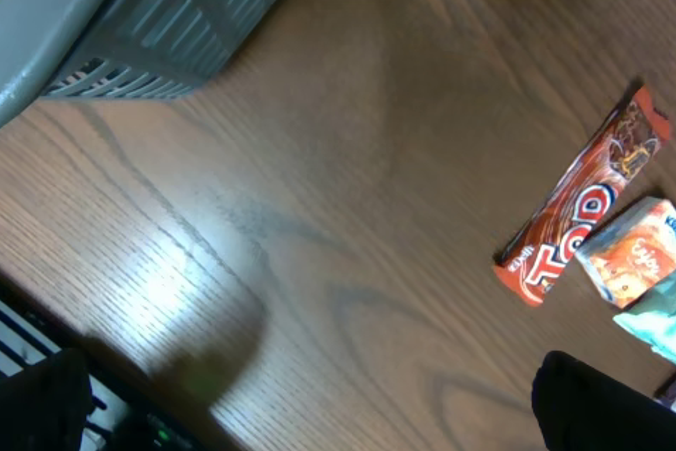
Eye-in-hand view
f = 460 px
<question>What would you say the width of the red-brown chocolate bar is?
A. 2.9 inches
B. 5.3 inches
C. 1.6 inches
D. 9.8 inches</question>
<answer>C</answer>
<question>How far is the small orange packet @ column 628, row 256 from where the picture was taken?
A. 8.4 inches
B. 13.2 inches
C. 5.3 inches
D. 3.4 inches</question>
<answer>B</answer>
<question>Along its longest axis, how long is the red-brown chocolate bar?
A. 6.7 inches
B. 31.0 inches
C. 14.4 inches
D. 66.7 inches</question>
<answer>A</answer>
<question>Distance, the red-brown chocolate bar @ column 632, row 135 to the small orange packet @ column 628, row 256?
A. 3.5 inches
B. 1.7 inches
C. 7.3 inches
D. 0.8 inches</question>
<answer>A</answer>
